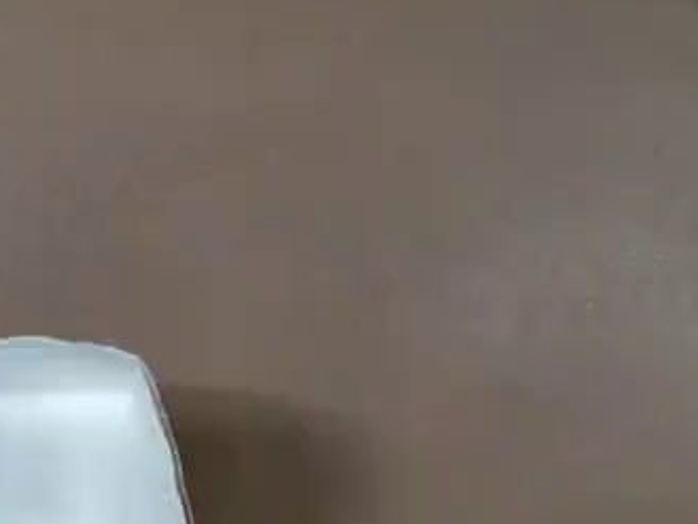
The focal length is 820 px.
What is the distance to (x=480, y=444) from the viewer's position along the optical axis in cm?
17.6

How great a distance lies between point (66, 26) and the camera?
0.191 metres

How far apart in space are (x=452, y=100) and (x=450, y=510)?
0.291ft

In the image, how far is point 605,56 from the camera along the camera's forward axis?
188 millimetres

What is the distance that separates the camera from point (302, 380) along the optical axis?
178mm

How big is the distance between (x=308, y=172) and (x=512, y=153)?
0.044m

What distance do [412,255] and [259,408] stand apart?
0.154 ft

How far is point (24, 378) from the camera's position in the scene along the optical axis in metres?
0.138

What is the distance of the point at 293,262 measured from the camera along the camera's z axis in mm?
182

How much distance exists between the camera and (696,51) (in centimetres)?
18.8

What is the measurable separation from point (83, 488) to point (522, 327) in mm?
96

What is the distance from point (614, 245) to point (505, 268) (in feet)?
0.075

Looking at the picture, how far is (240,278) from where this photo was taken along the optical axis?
0.181 metres

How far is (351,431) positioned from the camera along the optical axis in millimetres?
176

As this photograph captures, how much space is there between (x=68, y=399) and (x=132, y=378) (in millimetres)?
12

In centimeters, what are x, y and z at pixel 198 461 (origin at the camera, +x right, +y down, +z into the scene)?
(-3.3, 4.4, 17.5)

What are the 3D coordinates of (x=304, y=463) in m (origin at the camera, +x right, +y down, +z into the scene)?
(-0.010, 0.044, 0.175)

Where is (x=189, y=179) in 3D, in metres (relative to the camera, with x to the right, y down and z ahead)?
(-0.036, -0.019, 0.185)
